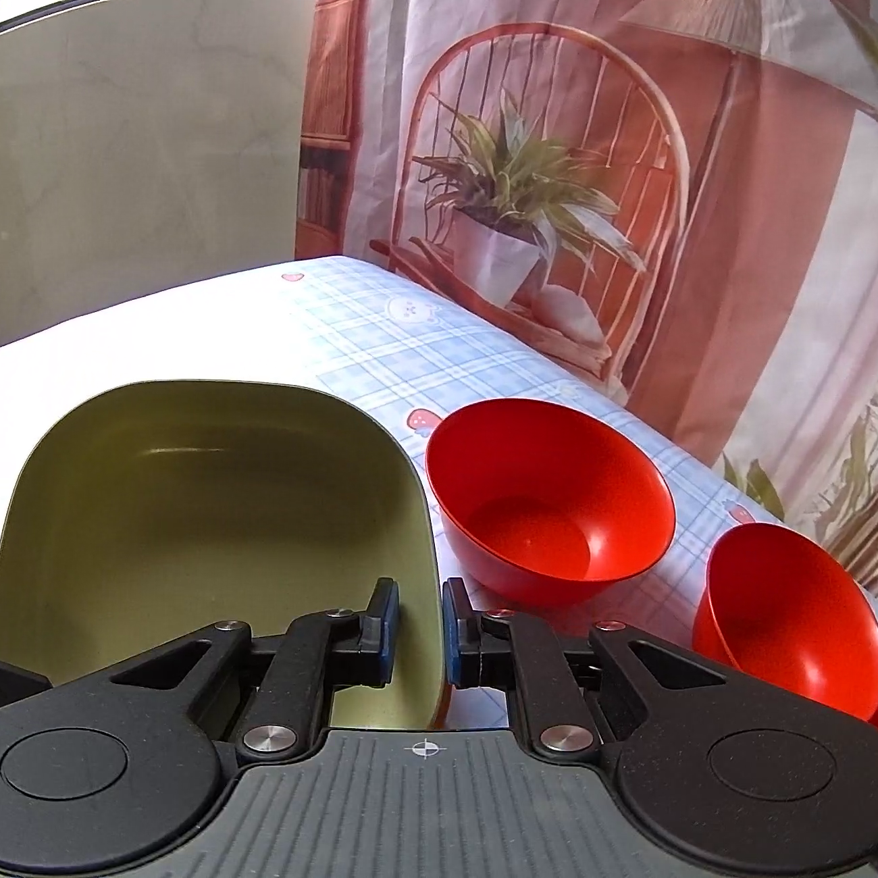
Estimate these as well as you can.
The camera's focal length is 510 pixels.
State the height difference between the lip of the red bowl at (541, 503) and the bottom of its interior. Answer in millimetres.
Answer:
Approx. 48 millimetres.
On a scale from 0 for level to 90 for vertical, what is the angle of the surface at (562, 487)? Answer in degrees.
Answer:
Approx. 64 deg.
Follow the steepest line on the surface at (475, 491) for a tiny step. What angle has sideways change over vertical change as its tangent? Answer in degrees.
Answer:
Approx. 29 deg.
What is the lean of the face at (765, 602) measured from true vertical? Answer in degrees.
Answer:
Approx. 31 deg.
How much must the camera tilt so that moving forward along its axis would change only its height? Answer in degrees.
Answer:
Approx. 53 deg.
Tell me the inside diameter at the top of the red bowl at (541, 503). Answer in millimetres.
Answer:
Approx. 112 millimetres.
